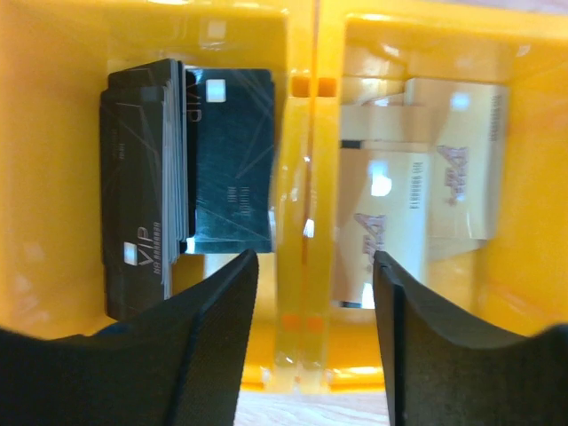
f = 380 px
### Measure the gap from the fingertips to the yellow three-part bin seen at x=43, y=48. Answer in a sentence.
The distance from the fingertips to the yellow three-part bin seen at x=43, y=48 is 13.6 centimetres.

